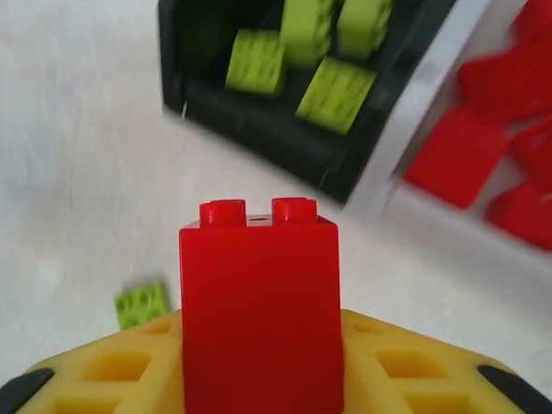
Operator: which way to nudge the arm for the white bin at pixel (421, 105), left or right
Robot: Right, judging by the image.
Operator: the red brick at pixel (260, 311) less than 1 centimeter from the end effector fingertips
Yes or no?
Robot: no
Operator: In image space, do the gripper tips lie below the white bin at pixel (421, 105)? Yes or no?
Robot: Yes.
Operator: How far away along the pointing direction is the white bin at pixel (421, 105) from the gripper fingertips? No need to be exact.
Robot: Around 0.07 meters to go.
